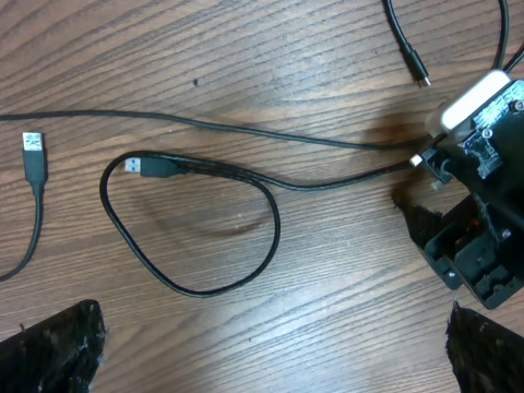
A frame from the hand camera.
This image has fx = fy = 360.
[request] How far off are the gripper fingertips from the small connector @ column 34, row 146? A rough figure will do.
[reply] 26 cm
